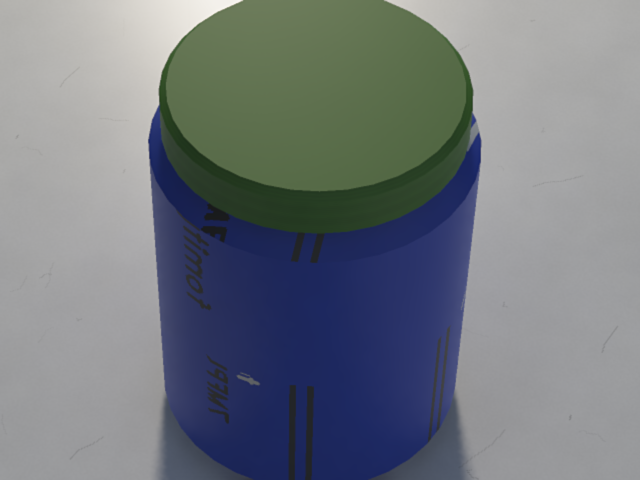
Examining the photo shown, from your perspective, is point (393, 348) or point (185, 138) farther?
point (393, 348)

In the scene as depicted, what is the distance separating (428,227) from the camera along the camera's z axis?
0.47 metres

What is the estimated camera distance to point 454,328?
0.53m

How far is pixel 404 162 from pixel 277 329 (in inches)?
2.30

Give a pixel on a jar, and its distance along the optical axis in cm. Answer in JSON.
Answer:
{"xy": [313, 234], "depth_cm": 46.6}

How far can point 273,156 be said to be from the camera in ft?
1.52

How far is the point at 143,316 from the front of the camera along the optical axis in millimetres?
588

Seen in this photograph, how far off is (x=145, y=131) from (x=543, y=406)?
0.574 ft

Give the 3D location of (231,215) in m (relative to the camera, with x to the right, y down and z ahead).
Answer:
(-0.022, -0.006, 0.470)

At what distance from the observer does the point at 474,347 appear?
0.58 meters

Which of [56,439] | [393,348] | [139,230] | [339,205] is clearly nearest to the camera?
[339,205]

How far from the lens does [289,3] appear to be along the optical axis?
50.4 centimetres

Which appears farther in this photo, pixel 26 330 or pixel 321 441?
pixel 26 330

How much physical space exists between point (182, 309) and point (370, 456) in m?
0.07

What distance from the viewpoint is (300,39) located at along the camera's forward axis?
0.49 m

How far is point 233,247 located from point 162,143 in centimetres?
3.9

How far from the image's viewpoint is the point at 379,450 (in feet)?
1.74

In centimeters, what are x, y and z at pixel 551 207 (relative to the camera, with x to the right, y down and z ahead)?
(7.8, -1.1, 62.5)
